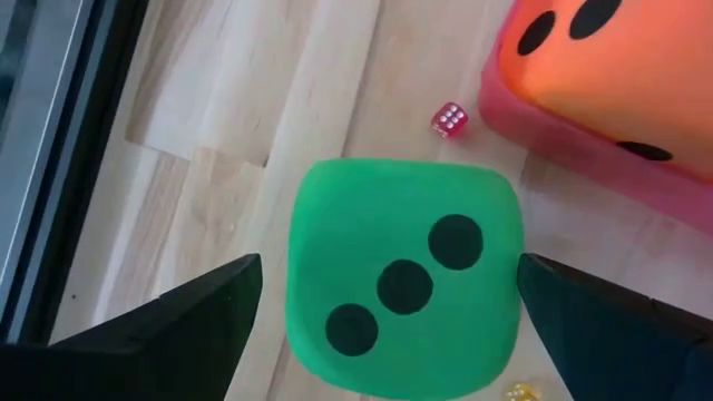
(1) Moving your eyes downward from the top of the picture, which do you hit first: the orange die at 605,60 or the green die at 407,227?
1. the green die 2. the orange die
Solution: 2
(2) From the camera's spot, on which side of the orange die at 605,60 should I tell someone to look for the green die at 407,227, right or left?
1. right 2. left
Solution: 2
